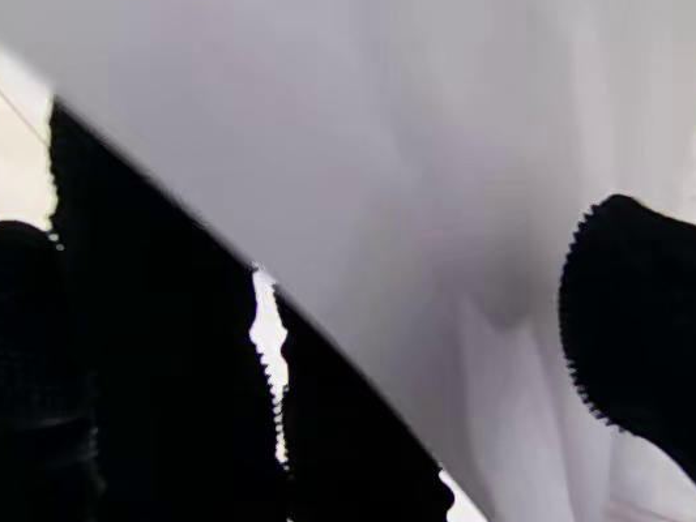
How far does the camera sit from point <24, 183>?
0.374 metres

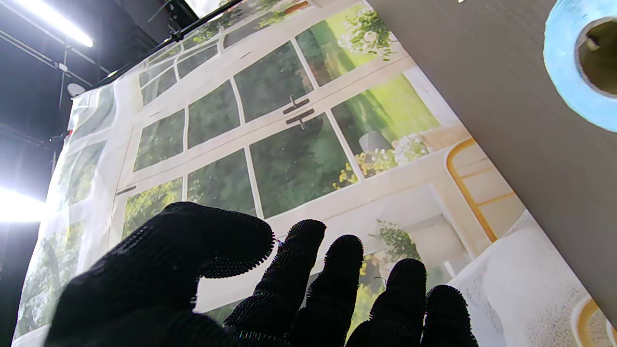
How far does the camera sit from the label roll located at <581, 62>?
0.152 metres

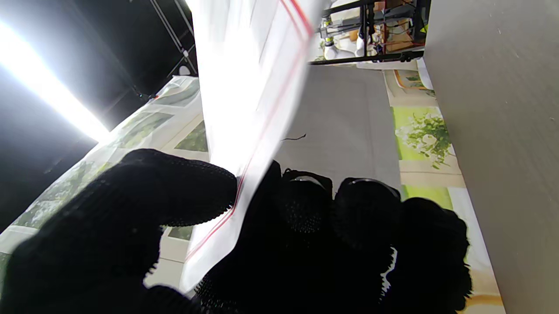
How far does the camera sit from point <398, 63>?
0.919 metres

